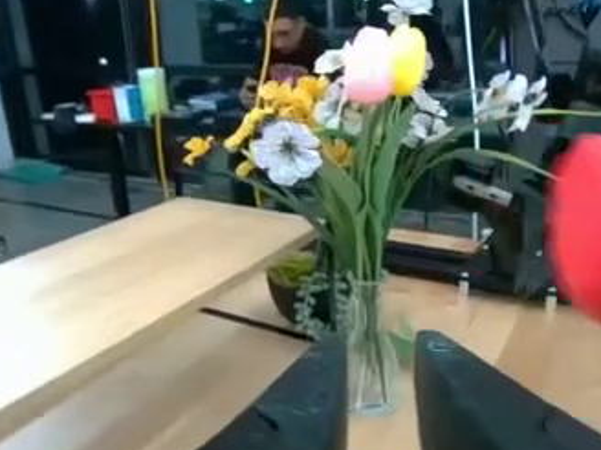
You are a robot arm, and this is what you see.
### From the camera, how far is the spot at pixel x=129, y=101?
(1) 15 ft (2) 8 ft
(2) 8 ft

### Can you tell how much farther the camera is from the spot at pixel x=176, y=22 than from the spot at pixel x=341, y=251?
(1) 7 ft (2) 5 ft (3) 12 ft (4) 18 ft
(3) 12 ft

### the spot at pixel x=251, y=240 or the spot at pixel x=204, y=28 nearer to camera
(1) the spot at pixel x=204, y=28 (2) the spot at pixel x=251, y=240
(2) the spot at pixel x=251, y=240

